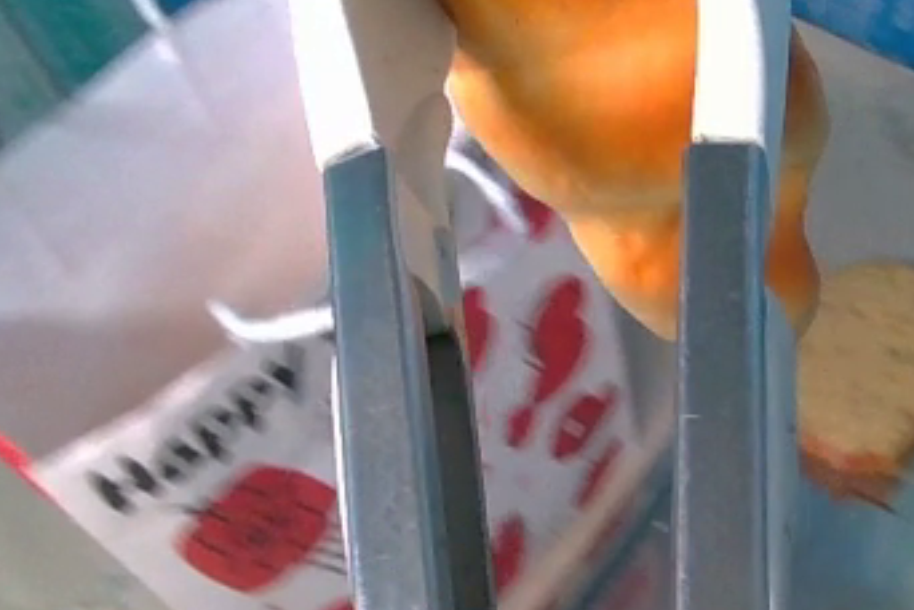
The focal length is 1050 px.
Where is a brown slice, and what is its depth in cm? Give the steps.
Location: (883, 346)
Opposite edges: (829, 490), (911, 269)
Size in pixels = sqrt((911 - 829)**2 + (490 - 269)**2) = 236 px
Real size ~ 12.1 cm
Depth = focal length * real size / size in pixels = 1050 * 12.1 / 236 = 53.8 cm
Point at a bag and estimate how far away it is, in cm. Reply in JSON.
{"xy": [41, 309], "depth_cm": 37.3}
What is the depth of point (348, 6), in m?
0.10
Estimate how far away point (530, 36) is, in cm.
12.6
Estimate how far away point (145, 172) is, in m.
0.38
